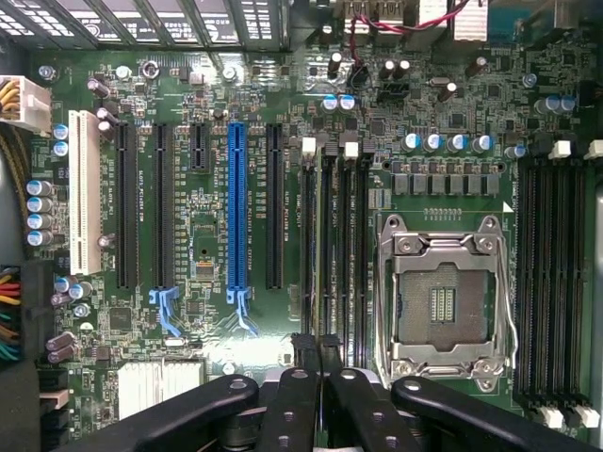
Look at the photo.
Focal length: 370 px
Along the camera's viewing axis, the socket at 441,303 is 0.21 m out.
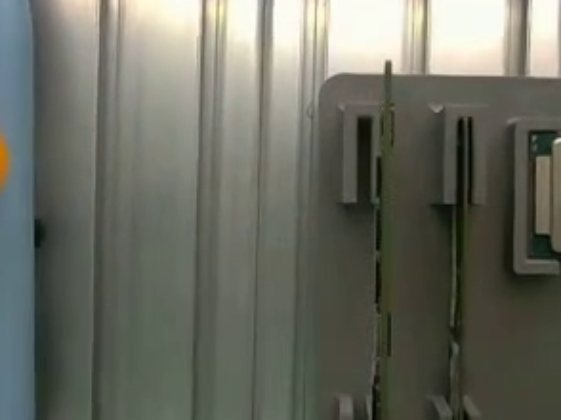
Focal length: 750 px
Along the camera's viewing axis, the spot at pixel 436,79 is 0.29 m out.
